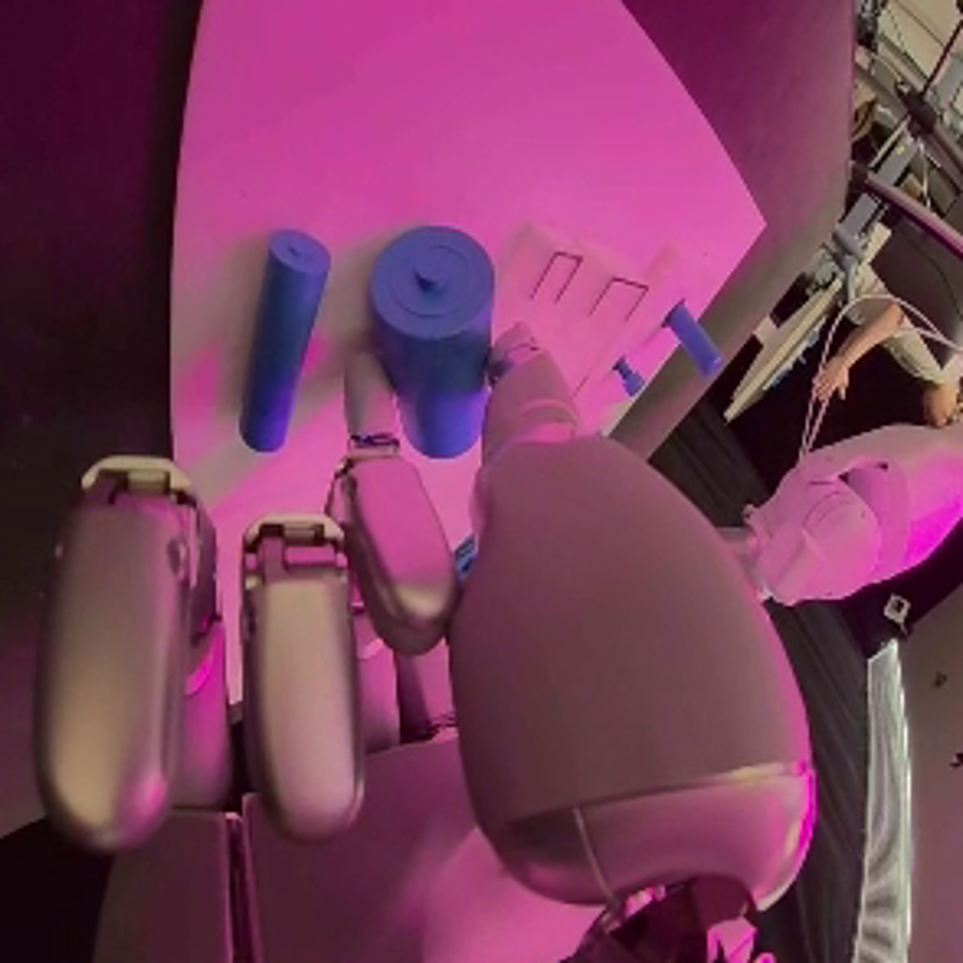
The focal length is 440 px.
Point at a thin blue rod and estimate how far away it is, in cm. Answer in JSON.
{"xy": [283, 335], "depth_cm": 9.5}
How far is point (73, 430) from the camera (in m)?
0.09
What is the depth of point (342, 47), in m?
0.07
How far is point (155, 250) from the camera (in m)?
0.08
